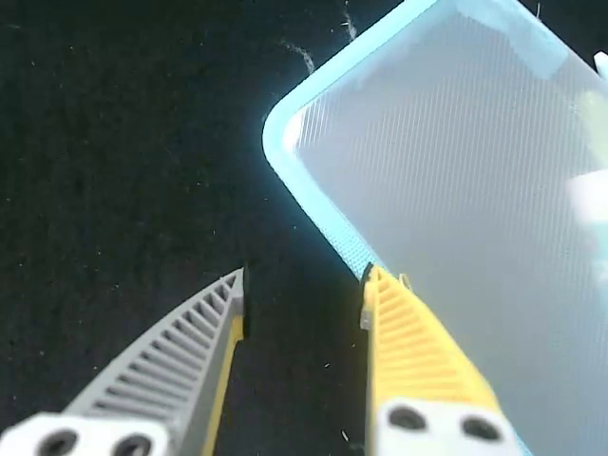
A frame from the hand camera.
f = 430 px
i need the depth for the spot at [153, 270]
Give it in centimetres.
Its depth is about 19.4cm.
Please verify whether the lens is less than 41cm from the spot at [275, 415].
Yes
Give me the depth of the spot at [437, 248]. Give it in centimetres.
The spot at [437, 248] sits about 17.3cm away.
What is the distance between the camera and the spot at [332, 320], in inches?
Maybe 7.4in.
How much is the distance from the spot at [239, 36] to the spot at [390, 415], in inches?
Somewhere around 7.8in.
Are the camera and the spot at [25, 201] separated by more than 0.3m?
No
